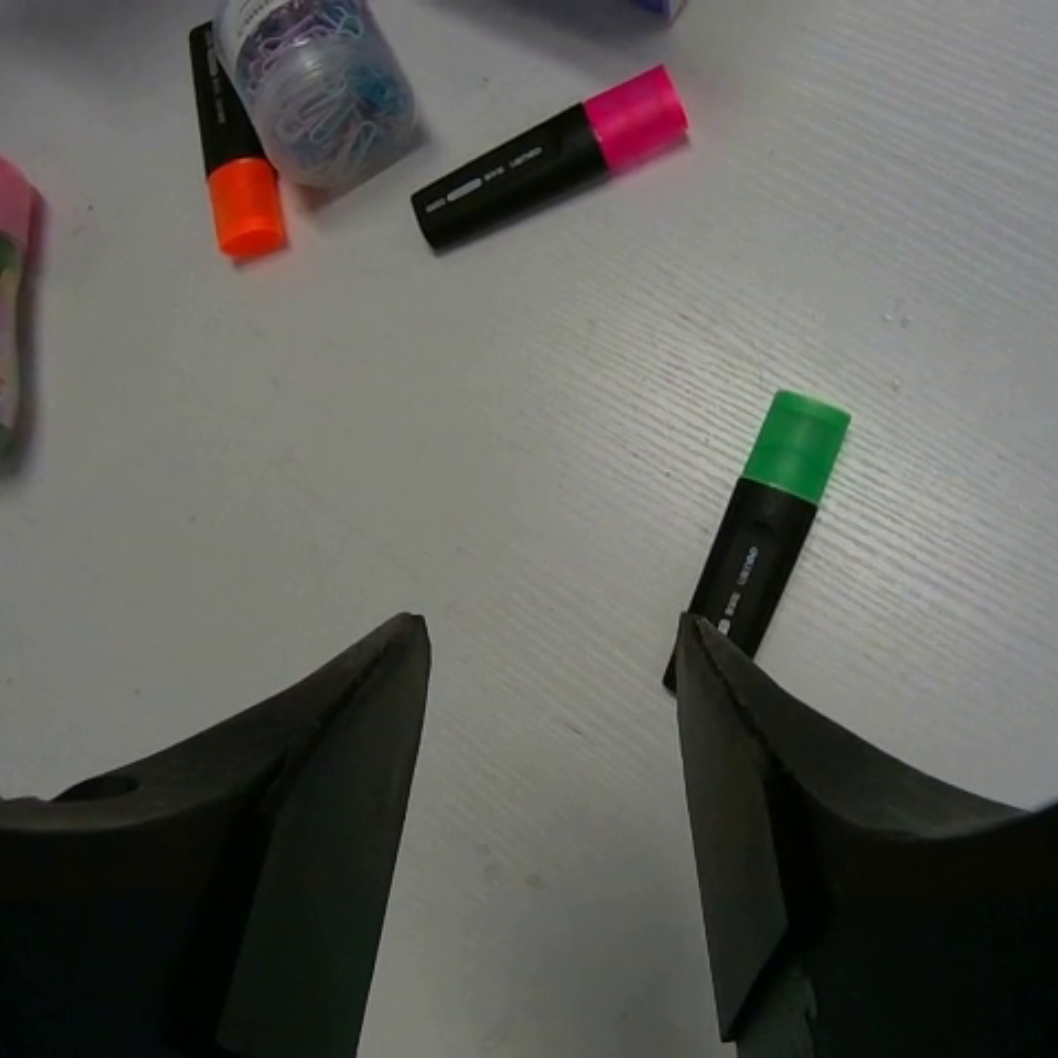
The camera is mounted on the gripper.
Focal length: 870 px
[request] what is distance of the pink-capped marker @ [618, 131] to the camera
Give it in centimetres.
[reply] approx. 30.4 cm
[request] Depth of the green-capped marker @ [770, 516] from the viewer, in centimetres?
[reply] approx. 27.5 cm
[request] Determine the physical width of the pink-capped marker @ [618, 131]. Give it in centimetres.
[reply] approx. 2.7 cm
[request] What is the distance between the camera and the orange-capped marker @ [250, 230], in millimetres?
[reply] approx. 333 mm
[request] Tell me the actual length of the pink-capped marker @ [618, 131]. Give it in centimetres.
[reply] approx. 10.4 cm
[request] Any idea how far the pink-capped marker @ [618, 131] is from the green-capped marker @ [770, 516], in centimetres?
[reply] approx. 14.8 cm
